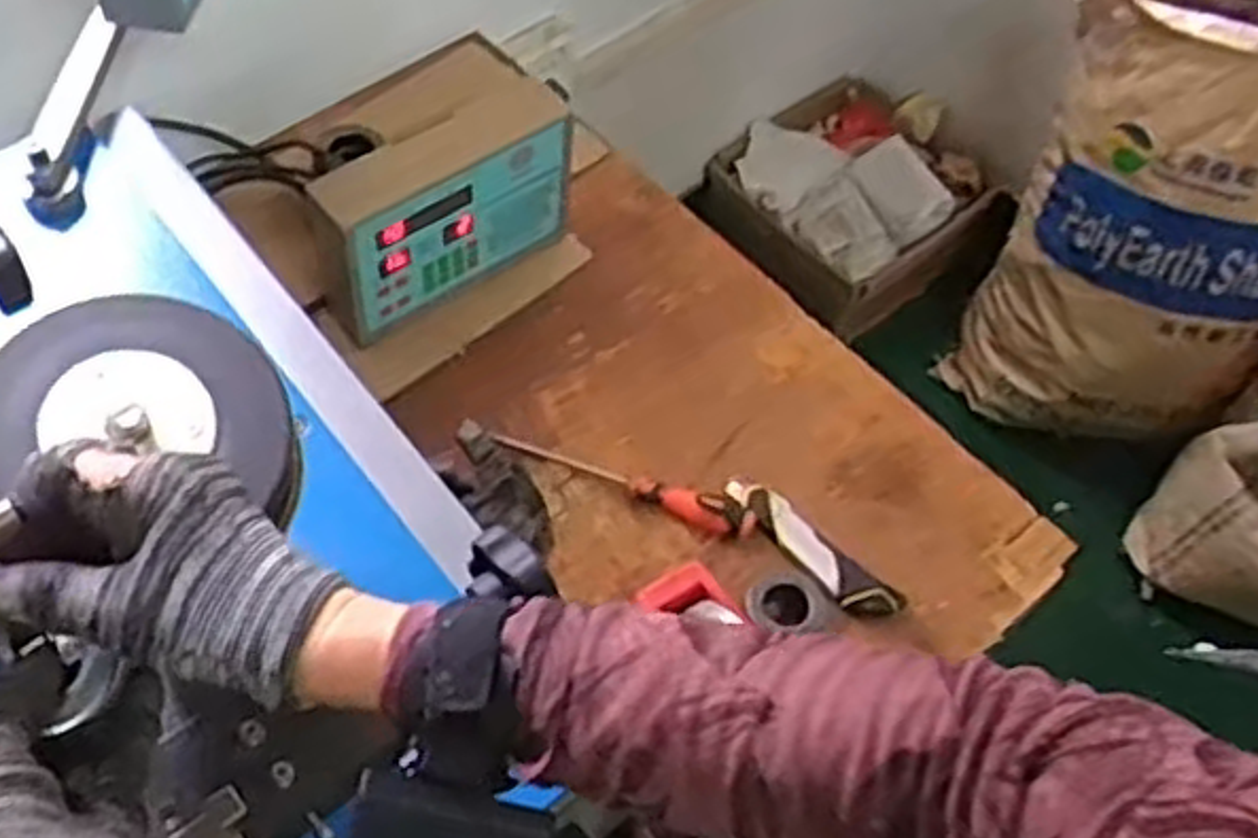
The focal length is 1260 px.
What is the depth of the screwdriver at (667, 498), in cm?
102.1
